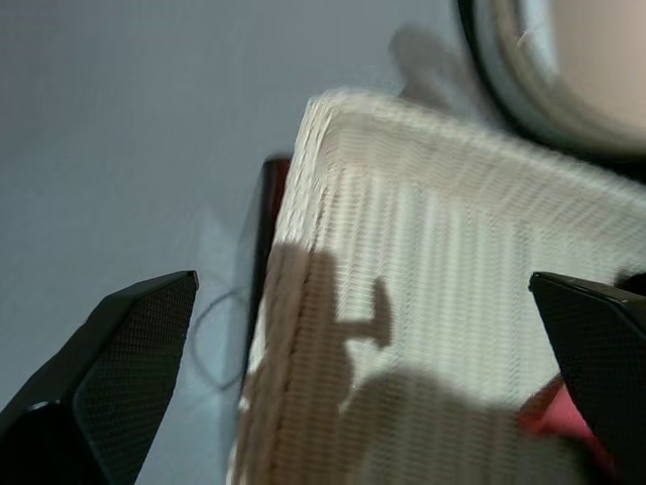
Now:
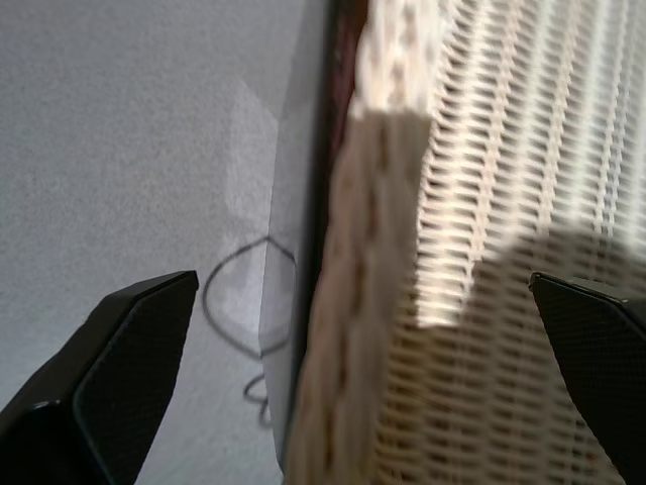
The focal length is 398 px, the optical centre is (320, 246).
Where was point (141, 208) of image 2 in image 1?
hidden
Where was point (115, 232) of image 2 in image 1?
hidden
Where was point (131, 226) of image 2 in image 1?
hidden
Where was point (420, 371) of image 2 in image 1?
[291, 451]
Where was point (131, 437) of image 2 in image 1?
on the gripper
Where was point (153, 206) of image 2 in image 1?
hidden
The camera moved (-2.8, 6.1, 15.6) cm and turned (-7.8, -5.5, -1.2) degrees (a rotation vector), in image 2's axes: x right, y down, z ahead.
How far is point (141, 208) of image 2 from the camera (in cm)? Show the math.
In image 1: hidden, so can't triangulate
Depth by eye ≈ 51.1 cm
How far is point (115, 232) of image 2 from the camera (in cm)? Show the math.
In image 1: hidden, so can't triangulate
Depth by eye ≈ 50.9 cm
